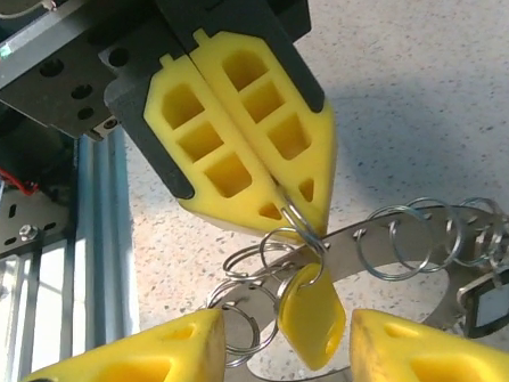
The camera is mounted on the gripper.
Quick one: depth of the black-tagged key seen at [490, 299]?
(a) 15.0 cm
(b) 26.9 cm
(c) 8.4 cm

a

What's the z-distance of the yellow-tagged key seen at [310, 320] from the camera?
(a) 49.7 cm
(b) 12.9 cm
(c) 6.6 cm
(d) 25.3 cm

b

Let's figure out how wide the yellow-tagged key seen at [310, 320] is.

1.9 cm

